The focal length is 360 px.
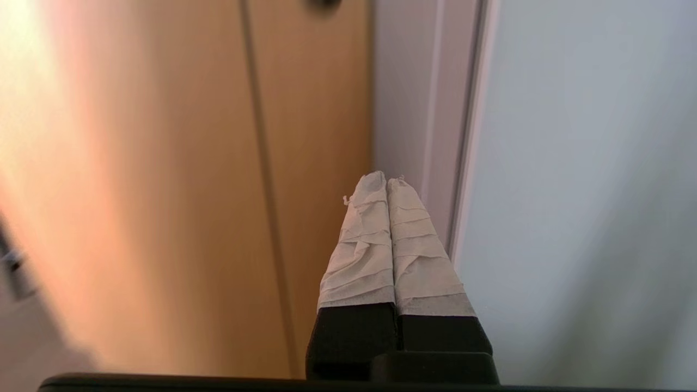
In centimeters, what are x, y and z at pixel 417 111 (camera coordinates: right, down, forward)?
(10.8, -14.0, 54.6)

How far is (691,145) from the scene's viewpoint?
0.48 meters

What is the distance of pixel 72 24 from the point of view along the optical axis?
377 mm

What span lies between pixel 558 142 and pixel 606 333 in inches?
15.75

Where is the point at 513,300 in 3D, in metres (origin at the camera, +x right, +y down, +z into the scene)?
(0.328, 0.197, 0.694)

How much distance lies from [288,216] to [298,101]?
167 mm

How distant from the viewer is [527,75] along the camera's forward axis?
50.8cm

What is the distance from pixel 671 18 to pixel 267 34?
0.50 meters

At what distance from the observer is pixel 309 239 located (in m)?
0.53

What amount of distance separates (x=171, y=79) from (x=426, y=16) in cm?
34.2

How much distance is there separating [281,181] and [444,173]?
26.9cm

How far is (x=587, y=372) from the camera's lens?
71.7cm

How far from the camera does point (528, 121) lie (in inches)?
21.08

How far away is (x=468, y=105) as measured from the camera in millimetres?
538

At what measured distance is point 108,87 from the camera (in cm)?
40.8

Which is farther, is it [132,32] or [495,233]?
[495,233]

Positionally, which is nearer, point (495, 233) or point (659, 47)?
point (659, 47)

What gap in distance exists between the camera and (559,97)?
1.667 feet

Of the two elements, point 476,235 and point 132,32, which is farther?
point 476,235

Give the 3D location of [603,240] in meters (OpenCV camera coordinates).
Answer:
(0.426, 0.066, 0.582)

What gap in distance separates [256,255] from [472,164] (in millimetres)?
390
